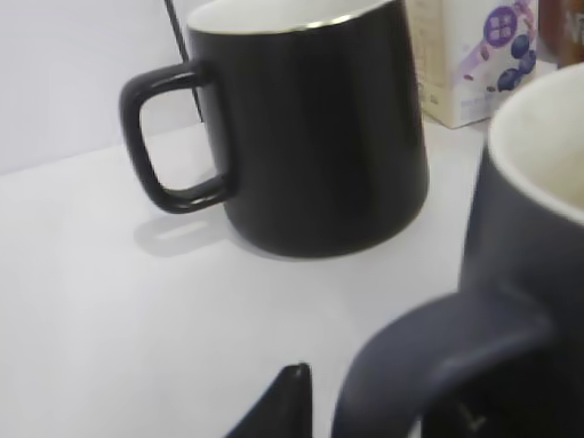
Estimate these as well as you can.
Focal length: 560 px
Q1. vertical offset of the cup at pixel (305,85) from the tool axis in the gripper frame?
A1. Up by 5.8 cm.

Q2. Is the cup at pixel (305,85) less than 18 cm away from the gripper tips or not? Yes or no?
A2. Yes.

